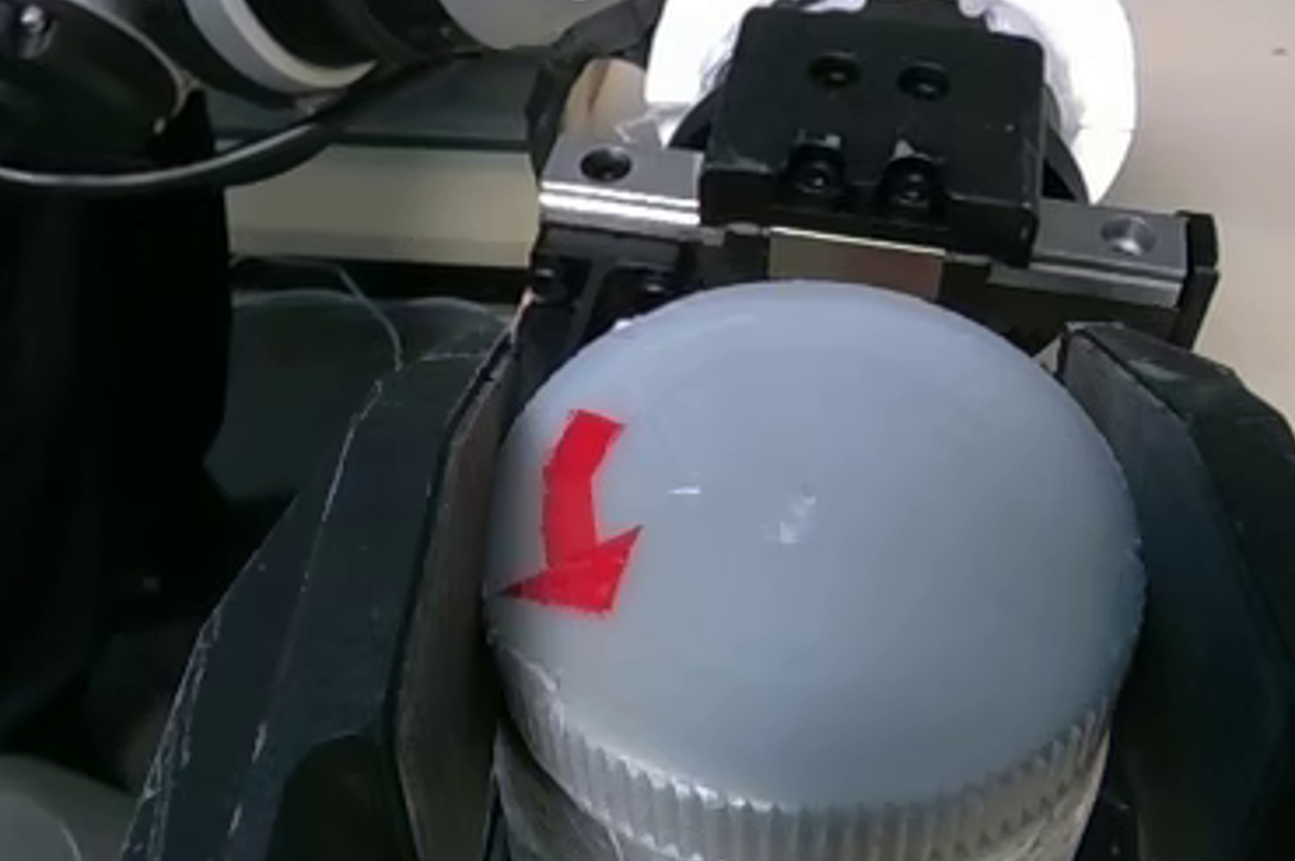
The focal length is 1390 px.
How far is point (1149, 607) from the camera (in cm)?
10.6
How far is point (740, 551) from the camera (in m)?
0.101
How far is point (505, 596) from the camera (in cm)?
10.3
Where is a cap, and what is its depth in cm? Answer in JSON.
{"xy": [813, 579], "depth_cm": 10.0}
